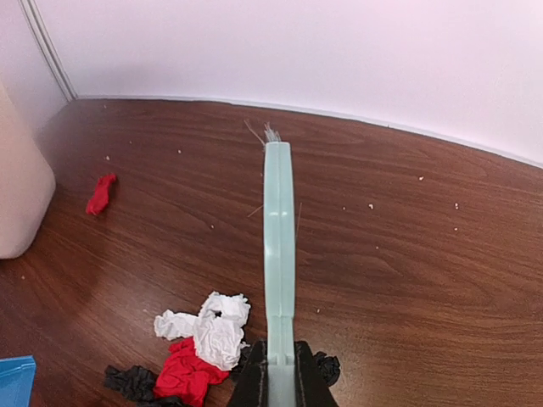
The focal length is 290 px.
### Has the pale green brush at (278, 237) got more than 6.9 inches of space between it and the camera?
No.

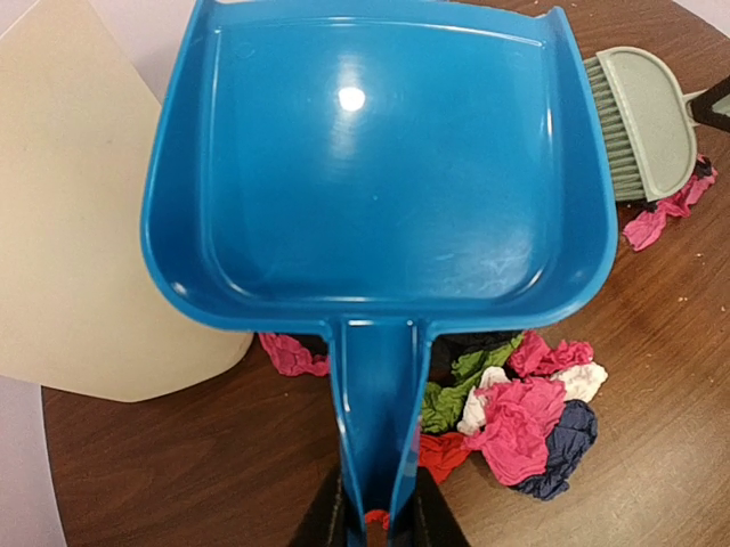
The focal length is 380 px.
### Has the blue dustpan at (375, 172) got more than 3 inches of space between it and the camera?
Yes.

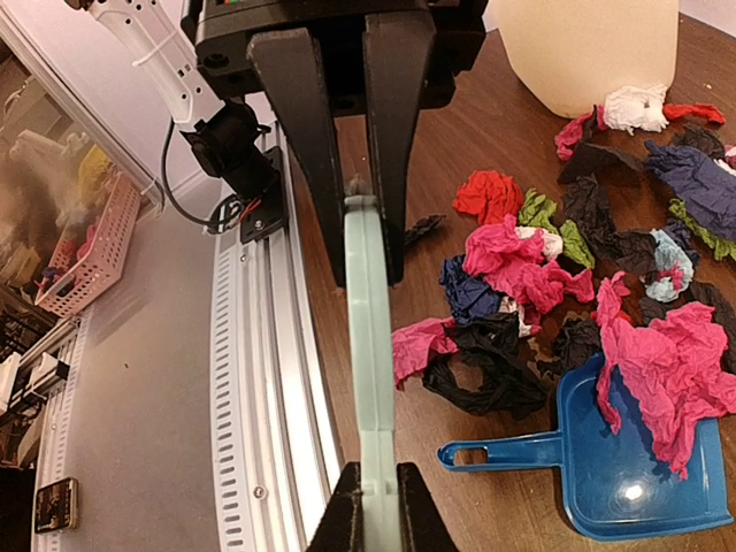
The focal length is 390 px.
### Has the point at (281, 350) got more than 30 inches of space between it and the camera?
No.

